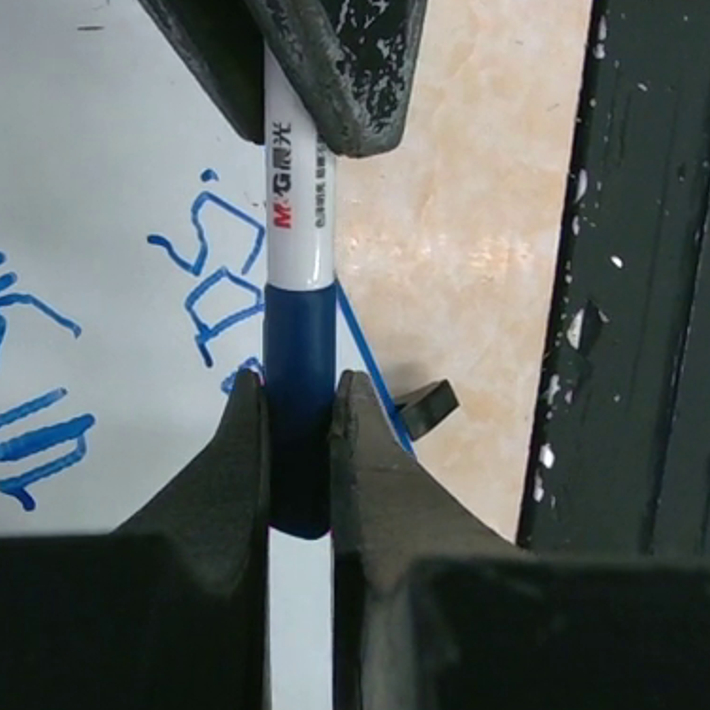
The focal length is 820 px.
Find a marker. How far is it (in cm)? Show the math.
Location: (299, 295)
Edge pixels: (265, 294), (335, 294)
Size in pixels = 335 - 265 = 70 px
Real size: about 1.0 cm
Distance = focal length * real size / size in pixels = 820 * 1.0 / 70 = 11.7 cm
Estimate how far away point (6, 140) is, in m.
0.219
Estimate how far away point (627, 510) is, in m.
0.390
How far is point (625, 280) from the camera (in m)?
0.374
